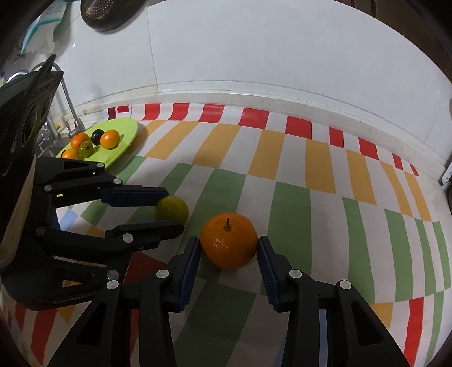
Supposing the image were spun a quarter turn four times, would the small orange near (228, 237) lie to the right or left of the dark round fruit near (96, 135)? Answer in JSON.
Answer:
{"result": "right"}
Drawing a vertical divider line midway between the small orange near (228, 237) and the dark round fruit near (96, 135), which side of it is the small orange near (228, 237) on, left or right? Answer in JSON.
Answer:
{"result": "right"}
